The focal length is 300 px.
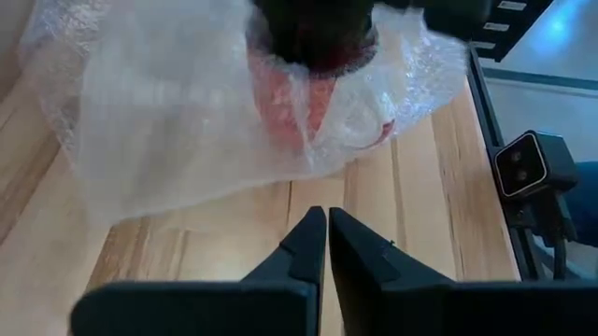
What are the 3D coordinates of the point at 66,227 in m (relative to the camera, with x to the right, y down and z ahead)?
(-0.179, 0.043, 0.229)

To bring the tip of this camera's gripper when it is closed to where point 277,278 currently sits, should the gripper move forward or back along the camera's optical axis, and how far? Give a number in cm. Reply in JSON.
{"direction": "back", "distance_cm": 5.1}

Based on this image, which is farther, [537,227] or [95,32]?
[95,32]

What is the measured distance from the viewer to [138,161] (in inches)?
10.25

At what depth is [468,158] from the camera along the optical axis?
0.950 feet

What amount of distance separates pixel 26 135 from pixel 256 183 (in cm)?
20.8

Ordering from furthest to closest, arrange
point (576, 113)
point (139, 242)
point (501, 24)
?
point (576, 113) > point (501, 24) > point (139, 242)

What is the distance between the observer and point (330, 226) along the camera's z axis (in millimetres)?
93

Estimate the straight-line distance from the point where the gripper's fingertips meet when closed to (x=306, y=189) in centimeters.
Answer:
15.1

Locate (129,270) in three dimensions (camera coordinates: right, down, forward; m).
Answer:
(-0.125, 0.072, 0.217)

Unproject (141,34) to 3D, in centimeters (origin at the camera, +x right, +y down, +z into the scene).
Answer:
(-16.9, -14.5, 31.7)

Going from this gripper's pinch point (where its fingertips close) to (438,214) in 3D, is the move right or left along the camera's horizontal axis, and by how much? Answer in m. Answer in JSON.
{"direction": "right", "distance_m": 0.108}

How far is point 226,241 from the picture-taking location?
233 millimetres

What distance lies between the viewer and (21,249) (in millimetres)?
218

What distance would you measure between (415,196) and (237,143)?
0.165 meters

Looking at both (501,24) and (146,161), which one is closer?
(146,161)

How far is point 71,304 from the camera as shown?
0.204 meters

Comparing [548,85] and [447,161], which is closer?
[447,161]

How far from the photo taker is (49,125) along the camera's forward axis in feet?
0.887

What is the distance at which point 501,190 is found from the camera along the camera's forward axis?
0.880 ft

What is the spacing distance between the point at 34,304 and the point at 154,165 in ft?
0.404

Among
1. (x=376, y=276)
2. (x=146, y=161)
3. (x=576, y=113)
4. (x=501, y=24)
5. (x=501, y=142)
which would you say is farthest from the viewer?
(x=576, y=113)

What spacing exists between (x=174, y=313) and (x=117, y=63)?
0.344m

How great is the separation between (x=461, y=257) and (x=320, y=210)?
0.196 meters

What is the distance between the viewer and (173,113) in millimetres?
283

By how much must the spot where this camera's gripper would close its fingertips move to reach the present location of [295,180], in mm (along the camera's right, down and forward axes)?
(-15, -11, 154)

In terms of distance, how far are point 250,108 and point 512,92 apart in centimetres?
159.2
